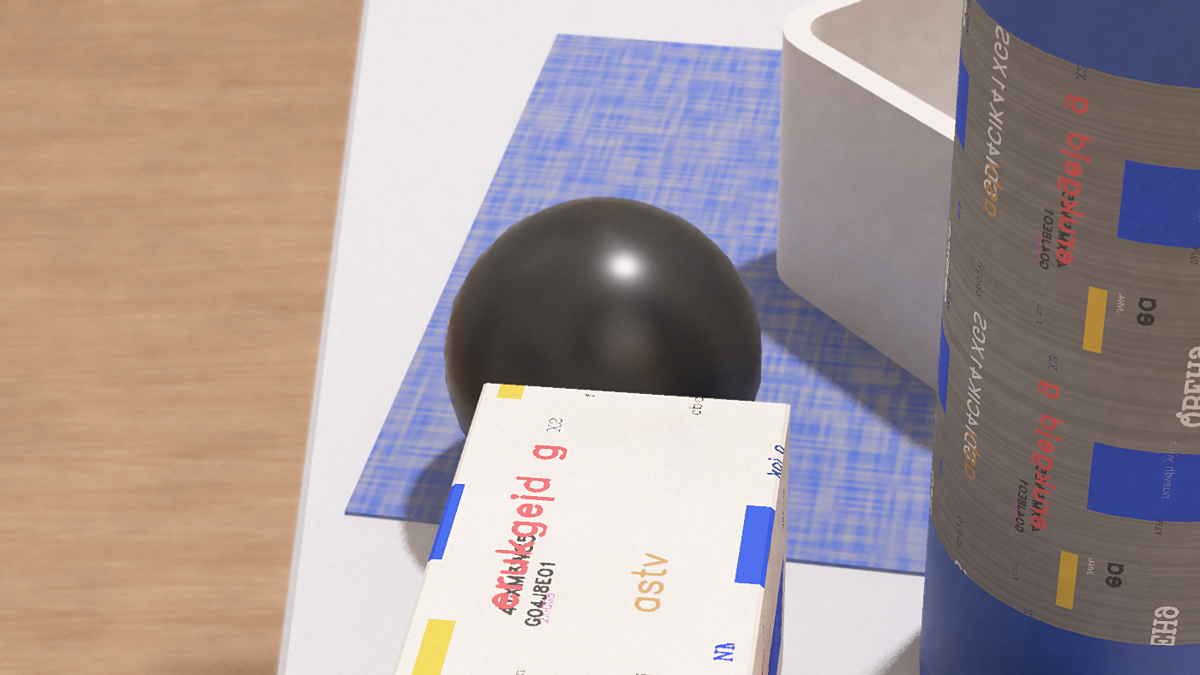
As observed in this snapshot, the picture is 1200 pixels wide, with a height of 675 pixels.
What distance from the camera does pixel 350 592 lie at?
531 millimetres

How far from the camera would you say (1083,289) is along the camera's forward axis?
0.417 meters

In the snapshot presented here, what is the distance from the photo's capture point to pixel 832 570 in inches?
21.04

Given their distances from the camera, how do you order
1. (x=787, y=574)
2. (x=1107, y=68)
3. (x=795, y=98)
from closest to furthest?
(x=1107, y=68)
(x=787, y=574)
(x=795, y=98)

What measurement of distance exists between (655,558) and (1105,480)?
7.7 centimetres

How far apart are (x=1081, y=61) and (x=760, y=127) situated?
11.58 inches

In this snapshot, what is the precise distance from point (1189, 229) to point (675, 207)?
0.262 metres

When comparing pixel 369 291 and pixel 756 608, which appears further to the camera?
pixel 369 291

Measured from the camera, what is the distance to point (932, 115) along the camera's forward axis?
1.832ft

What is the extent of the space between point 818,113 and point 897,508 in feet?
0.317

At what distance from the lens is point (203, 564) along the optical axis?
1581 mm

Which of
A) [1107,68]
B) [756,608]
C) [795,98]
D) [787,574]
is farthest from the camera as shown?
[795,98]

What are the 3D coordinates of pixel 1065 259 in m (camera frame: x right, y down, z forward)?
(0.075, -0.013, 0.416)

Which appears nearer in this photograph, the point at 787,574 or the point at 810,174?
the point at 787,574

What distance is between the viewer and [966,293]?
442 mm

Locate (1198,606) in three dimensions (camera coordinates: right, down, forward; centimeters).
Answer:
(10.4, 4.7, 44.6)

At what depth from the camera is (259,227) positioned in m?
1.911

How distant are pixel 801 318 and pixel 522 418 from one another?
15.4 cm

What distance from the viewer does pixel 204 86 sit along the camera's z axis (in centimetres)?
209.6

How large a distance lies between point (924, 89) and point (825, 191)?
2.10 inches

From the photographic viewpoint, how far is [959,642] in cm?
47.7

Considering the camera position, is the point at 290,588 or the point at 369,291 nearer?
the point at 290,588

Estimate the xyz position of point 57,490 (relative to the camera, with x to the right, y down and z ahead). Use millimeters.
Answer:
(-347, 98, 1646)
